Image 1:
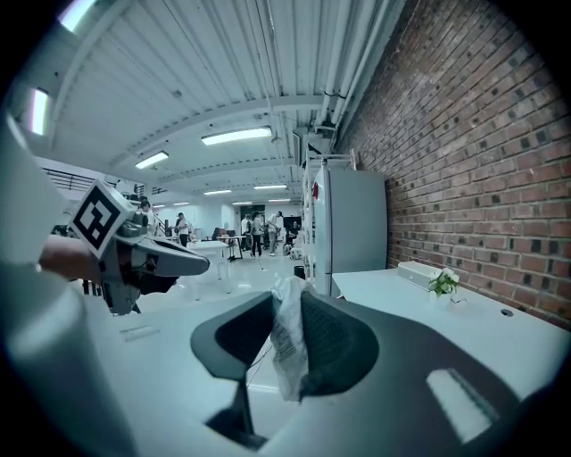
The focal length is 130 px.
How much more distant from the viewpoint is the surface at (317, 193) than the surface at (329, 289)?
0.7 feet

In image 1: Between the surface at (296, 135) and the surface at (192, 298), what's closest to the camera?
the surface at (192, 298)

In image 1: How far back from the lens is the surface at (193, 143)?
7.5 feet

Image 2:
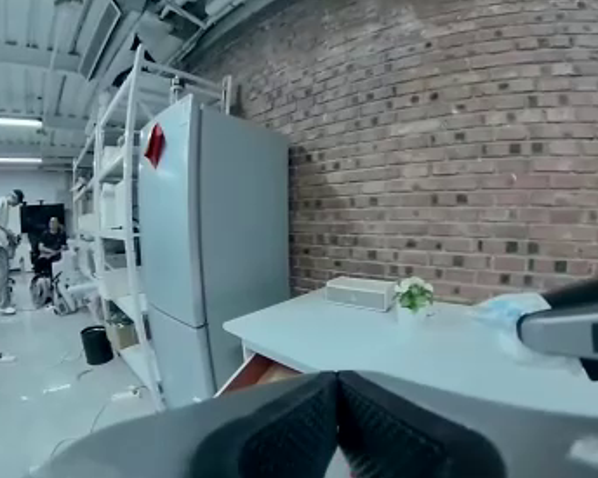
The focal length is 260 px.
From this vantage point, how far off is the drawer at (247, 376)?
2.7 feet

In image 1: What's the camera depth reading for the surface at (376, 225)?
3.1 feet

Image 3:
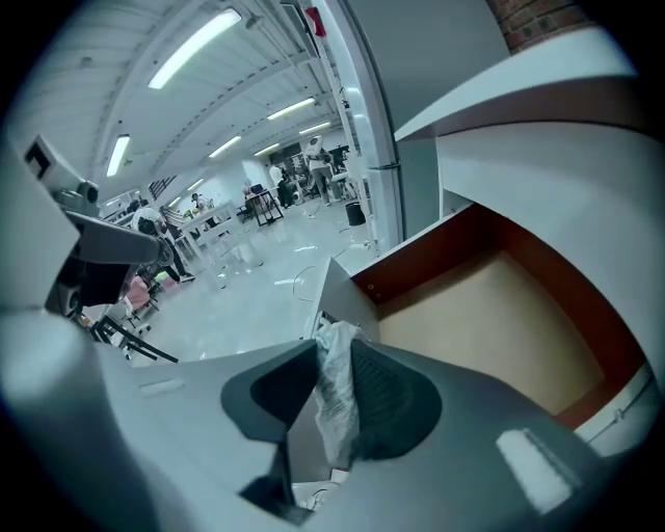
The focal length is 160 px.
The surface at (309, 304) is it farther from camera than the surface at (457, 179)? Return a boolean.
true

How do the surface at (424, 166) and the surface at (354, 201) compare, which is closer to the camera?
the surface at (424, 166)

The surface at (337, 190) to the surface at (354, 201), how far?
1.8 feet

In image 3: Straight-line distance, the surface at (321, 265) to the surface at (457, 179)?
4.0 feet

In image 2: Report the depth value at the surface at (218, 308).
3.3 feet

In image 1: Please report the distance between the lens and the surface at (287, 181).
13.6 feet

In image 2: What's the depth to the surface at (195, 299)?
3.0 feet

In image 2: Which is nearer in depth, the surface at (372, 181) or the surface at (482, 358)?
the surface at (482, 358)

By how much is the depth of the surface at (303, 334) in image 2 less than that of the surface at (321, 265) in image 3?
2.0 feet

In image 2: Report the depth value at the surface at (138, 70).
3.6 feet

